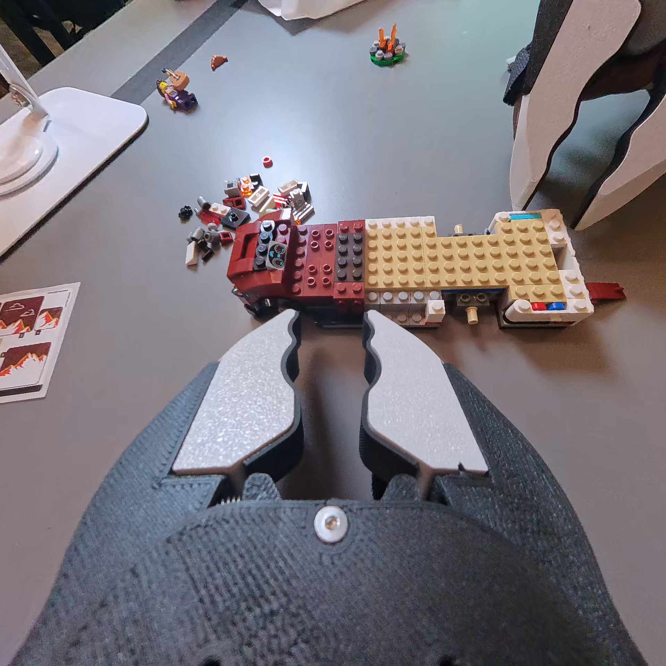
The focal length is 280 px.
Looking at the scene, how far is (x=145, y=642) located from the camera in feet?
0.123

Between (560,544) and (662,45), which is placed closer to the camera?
(560,544)

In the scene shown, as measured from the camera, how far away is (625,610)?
0.105m

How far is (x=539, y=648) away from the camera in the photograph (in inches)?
1.48

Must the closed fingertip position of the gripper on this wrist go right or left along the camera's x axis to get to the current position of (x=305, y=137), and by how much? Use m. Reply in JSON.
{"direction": "left", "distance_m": 0.023}

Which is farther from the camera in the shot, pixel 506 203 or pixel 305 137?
pixel 305 137

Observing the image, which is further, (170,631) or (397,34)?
(397,34)

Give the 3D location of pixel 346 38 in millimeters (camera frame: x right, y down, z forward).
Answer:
(13, -305, 289)

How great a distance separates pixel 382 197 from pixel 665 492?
211mm

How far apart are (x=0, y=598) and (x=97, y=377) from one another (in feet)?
0.349

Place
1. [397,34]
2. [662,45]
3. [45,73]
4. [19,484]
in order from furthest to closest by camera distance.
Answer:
[45,73] → [397,34] → [19,484] → [662,45]

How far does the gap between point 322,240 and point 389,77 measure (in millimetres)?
210

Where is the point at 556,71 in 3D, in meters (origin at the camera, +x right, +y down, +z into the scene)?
(0.104, -0.122, 0.130)

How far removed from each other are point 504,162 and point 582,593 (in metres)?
0.238

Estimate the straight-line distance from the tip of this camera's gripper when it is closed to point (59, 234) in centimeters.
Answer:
24.5

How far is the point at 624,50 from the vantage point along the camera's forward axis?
12.9cm

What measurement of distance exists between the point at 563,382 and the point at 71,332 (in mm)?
294

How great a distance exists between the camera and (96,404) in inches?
6.49

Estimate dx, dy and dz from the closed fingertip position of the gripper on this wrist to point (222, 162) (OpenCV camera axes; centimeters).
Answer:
(-9.3, -13.5, 9.2)

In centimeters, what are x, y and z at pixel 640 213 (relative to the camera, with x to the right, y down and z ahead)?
(18.7, -7.2, 16.9)

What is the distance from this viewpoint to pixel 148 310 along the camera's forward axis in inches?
7.34

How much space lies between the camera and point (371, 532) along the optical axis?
0.160 feet

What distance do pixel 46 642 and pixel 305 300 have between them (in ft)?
0.421

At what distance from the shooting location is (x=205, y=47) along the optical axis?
12.56 inches

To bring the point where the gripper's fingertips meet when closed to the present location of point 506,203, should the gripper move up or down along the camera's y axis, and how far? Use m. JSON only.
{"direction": "up", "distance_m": 0.077}

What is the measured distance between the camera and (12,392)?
0.174 meters

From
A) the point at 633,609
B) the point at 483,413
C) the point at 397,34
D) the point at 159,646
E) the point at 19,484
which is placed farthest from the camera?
the point at 397,34
